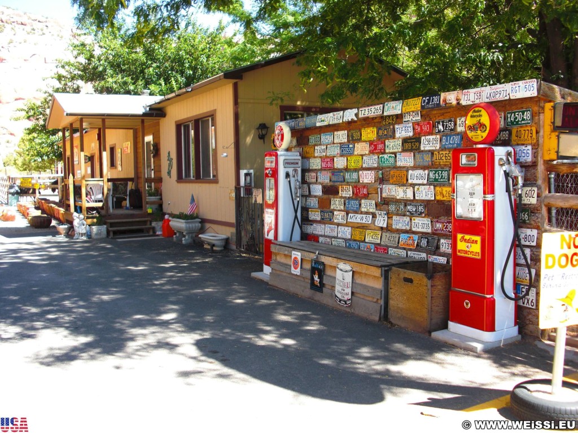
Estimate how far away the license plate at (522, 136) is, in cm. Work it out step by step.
Edges: (511, 135), (536, 135)
Real span: about 25.7 cm
Apparent span = 536 - 511 = 25 px
Focal length: about 540 px
Distance from the camera = focal length * real span / apparent span = 540 * 25.7 / 25 = 555.1 cm
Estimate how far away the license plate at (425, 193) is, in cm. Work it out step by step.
Edges: (414, 192), (434, 192)
Real span: about 25.7 cm
Apparent span = 434 - 414 = 20 px
Distance from the camera = focal length * real span / apparent span = 540 * 25.7 / 20 = 693.9 cm
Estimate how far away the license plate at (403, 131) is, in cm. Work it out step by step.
Edges: (395, 130), (413, 130)
Real span: about 23.9 cm
Apparent span = 413 - 395 = 18 px
Distance from the camera = focal length * real span / apparent span = 540 * 23.9 / 18 = 717.0 cm
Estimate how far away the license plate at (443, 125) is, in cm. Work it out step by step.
Edges: (434, 125), (455, 125)
Real span: about 24.9 cm
Apparent span = 455 - 434 = 21 px
Distance from the camera = focal length * real span / apparent span = 540 * 24.9 / 21 = 640.3 cm
